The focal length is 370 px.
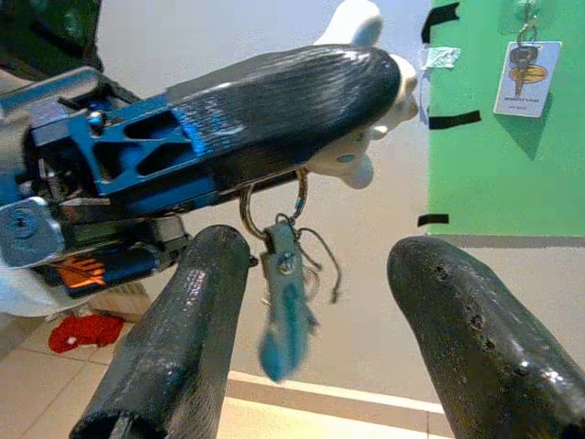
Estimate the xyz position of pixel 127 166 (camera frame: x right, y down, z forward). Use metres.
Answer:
(-0.039, -0.011, 0.089)

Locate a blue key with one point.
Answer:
[283, 315]

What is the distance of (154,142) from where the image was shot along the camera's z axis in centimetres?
8.7

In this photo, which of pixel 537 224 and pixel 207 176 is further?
pixel 537 224

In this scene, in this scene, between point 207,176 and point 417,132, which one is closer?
point 207,176

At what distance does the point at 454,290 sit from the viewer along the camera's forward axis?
0.071 meters

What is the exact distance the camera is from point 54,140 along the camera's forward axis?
0.088m

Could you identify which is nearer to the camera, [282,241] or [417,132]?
[282,241]

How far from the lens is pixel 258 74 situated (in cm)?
8.6

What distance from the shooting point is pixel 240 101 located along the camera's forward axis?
0.283 ft

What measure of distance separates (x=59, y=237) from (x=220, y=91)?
49 mm

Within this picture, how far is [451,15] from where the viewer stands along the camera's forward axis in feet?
1.360

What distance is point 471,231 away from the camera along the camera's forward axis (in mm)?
539

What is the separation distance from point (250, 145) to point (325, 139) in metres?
0.018

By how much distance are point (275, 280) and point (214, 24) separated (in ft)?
1.607

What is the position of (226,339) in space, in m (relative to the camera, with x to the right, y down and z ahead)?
(-0.013, 0.026, 0.075)

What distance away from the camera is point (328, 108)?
0.288ft

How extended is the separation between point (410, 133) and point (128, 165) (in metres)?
0.463
